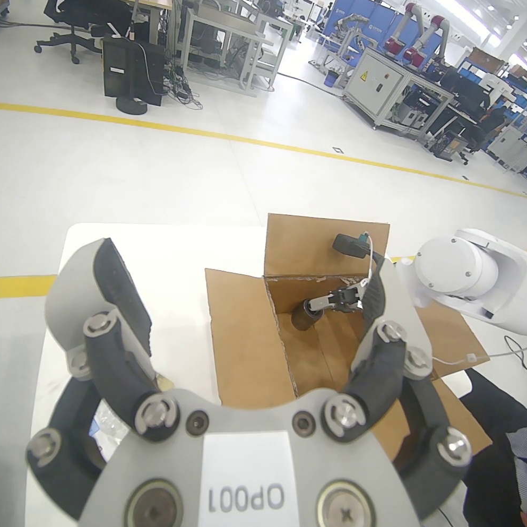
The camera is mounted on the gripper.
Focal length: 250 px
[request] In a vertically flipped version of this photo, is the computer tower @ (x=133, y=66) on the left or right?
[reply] left
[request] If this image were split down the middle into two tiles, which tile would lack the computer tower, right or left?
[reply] right
